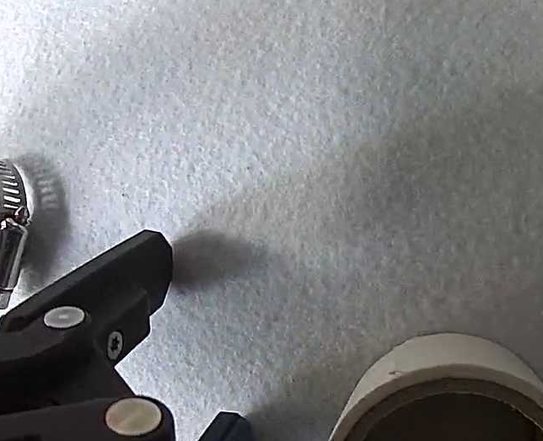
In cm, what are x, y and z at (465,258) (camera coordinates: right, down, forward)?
(4.0, 0.8, 10.1)

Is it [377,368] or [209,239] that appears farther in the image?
[209,239]

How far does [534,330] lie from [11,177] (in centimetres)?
13.9

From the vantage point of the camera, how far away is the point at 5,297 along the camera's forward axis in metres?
0.131

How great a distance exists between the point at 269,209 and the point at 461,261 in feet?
0.141

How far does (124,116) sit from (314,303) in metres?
0.067

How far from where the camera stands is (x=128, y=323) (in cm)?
9.7

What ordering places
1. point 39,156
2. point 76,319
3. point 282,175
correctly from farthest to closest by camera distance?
point 39,156 > point 282,175 > point 76,319

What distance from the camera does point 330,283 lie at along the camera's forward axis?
11.0 cm

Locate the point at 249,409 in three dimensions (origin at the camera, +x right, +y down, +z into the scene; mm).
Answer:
(-7, 42, 114)

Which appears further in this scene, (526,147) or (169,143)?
(169,143)

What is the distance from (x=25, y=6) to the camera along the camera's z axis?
0.476 ft

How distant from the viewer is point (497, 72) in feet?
0.332

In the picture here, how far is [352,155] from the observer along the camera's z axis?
0.110 metres

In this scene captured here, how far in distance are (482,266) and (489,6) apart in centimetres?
5.9

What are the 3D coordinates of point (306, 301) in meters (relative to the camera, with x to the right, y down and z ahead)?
(0.007, 0.017, 0.111)

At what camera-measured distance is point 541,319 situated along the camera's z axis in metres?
0.096

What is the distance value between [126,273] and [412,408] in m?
0.067

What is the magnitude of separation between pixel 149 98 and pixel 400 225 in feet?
0.228

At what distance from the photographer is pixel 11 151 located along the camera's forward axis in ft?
0.463

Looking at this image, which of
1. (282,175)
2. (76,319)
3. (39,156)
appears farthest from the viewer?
(39,156)

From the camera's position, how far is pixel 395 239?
0.106 metres
